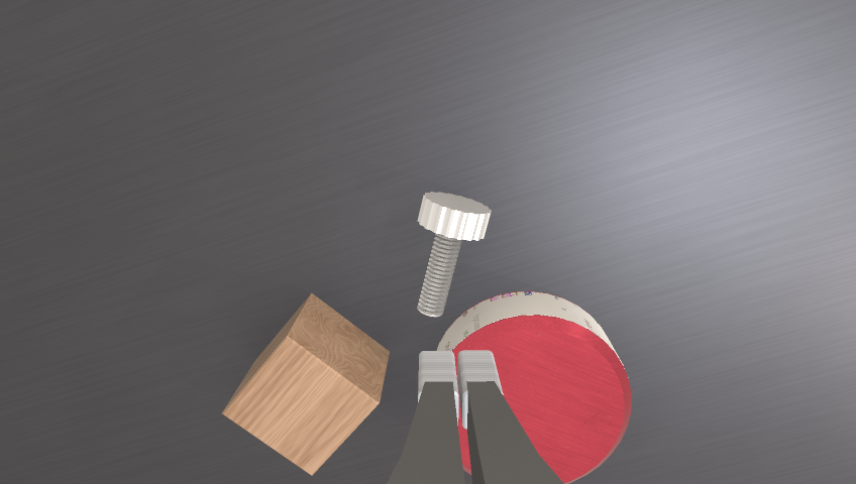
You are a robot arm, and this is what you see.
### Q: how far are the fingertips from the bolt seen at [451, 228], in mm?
90mm

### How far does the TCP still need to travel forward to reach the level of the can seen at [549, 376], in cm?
8.4cm

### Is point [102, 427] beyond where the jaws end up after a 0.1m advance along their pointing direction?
yes

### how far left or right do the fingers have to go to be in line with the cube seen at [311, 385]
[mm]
left by 53mm

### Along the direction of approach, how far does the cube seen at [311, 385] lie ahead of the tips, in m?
0.076m

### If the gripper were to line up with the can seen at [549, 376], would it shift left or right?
right

